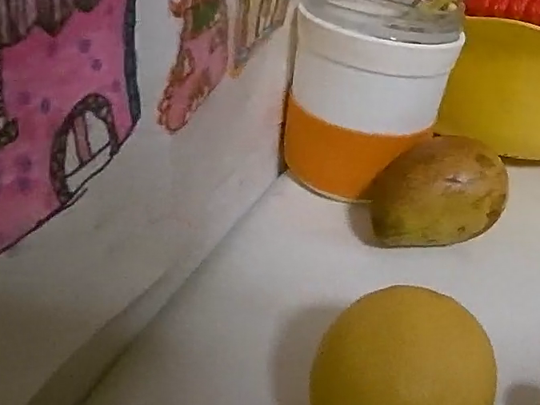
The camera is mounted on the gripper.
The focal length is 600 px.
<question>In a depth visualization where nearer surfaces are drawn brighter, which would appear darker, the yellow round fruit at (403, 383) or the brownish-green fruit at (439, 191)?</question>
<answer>The brownish-green fruit</answer>
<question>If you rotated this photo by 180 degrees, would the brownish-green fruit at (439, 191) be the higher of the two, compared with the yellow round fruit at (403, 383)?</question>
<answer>No</answer>
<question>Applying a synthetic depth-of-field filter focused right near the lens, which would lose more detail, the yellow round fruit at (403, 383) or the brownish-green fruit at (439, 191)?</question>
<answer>The brownish-green fruit</answer>
